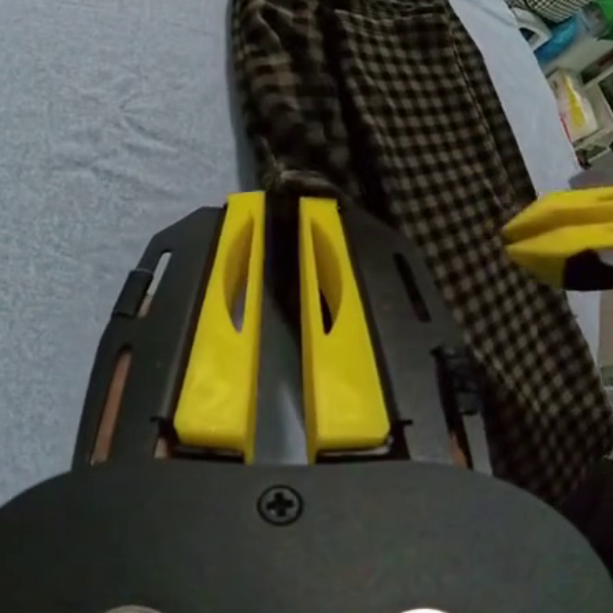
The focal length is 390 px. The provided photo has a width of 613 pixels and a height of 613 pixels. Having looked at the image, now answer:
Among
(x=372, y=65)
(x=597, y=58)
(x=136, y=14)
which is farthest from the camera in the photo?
(x=597, y=58)

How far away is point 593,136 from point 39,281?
2.25 metres

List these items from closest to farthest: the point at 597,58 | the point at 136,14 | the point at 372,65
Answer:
1. the point at 136,14
2. the point at 372,65
3. the point at 597,58

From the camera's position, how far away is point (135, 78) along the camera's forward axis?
20.0 centimetres

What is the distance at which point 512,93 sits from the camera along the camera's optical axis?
1.357 feet

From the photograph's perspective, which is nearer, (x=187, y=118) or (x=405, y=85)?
(x=187, y=118)

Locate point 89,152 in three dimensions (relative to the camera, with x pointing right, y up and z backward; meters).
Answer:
(-0.123, 0.081, -0.184)

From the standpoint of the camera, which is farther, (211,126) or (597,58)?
(597,58)

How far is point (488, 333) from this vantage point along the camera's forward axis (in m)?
0.29

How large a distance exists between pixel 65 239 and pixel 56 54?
127 millimetres

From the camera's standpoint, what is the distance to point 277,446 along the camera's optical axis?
0.21 m

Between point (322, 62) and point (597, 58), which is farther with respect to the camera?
point (597, 58)

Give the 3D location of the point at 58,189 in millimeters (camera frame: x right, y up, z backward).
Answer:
(-134, 56, -175)

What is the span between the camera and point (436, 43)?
298 mm

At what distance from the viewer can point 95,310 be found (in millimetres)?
179

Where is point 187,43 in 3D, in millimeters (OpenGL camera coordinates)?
(-84, 181, -220)

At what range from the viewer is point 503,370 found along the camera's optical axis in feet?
0.95

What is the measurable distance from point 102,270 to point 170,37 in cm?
17.2

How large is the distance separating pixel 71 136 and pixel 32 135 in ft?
0.08

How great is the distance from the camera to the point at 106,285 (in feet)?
0.60

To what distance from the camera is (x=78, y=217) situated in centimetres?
17.9

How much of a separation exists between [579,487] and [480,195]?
0.913ft

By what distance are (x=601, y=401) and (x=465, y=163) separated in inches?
10.07
